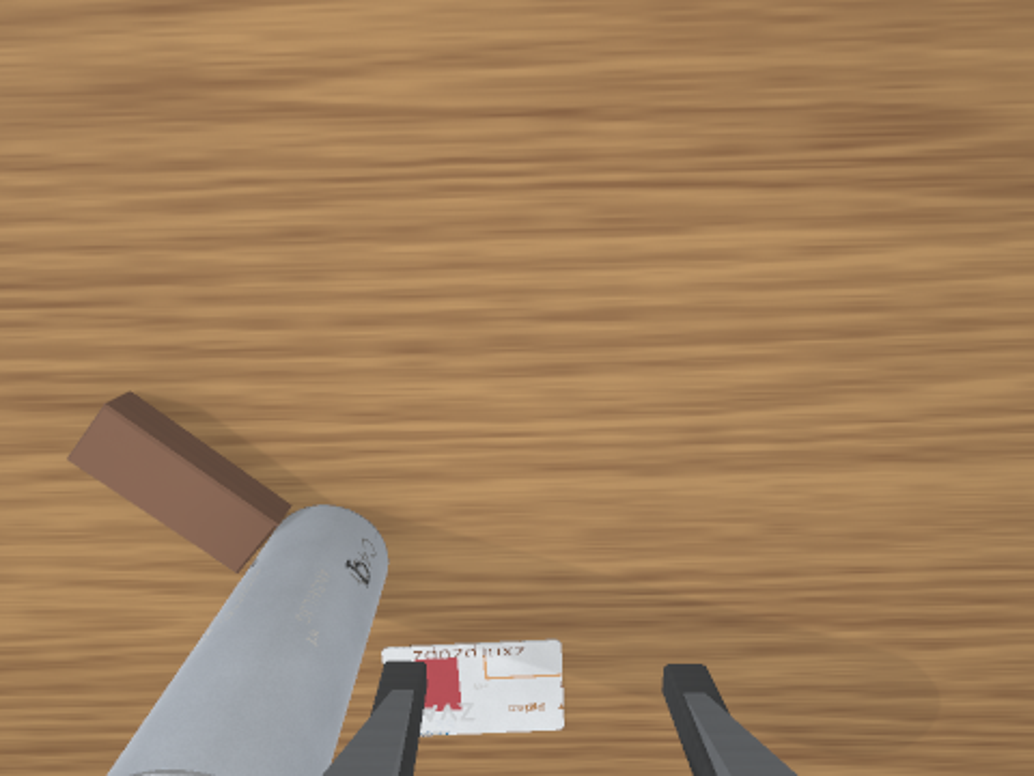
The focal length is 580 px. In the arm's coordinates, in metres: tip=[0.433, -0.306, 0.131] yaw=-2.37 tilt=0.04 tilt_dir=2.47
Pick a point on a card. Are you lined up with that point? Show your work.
Card: at (490, 686)
Spot straight below the gripper: (517, 431)
Offset right in the image ≈ -0.012 m
Offset up in the image ≈ -0.132 m
Image right, in the arm's axes = (cos(yaw), sin(yaw)) = (cos(-2.37), sin(-2.37)) = (-0.717, -0.697)
Image up, in the arm's axes = (-sin(yaw), cos(yaw)) = (0.697, -0.717)
Move = offset right · image right + offset up · image up = -0.012 · (-0.717, -0.697) + (-0.132) · (0.697, -0.717) = (-0.083, 0.103) m
New position = tip + move = (0.433, -0.306) + (-0.083, 0.103) = (0.350, -0.203) m
Length of the move = √((-0.083)² + 0.103²) = 0.132 m
Lined up (within 0.02 m)? 0.132 ≥ 0.02, so no
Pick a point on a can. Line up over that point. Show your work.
Can: at (272, 658)
Spot straight below the gripper: (517, 431)
Offset right in the image ≈ -0.074 m
Offset up in the image ≈ -0.034 m
Image right, in the arm's axes = (cos(yaw), sin(yaw)) = (cos(-2.37), sin(-2.37)) = (-0.717, -0.697)
Image up, in the arm's axes = (-sin(yaw), cos(yaw)) = (0.697, -0.717)
Move = offset right · image right + offset up · image up = -0.074 · (-0.717, -0.697) + (-0.034) · (0.697, -0.717) = (0.029, 0.076) m
New position = tip + move = (0.433, -0.306) + (0.029, 0.076) = (0.462, -0.230) m
Length of the move = √(0.029² + 0.076²) = 0.081 m
Lined up before the move (within 0.02 m)? 0.081 ≥ 0.02, so no
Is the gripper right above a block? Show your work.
Block: at (179, 479)
Spot straight below the gripper: (517, 431)
Offset right in the image ≈ -0.136 m
Offset up in the image ≈ -0.013 m
Image right, in the arm's axes = (cos(yaw), sin(yaw)) = (cos(-2.37), sin(-2.37)) = (-0.717, -0.697)
Image up, in the arm's axes = (-sin(yaw), cos(yaw)) = (0.697, -0.717)
Move = offset right · image right + offset up · image up = -0.136 · (-0.717, -0.697) + (-0.013) · (0.697, -0.717) = (0.088, 0.104) m
New position = tip + move = (0.433, -0.306) + (0.088, 0.104) = (0.521, -0.202) m
Length of the move = √(0.088² + 0.104²) = 0.136 m
Lined up (within 0.02 m)? 0.136 ≥ 0.02, so no
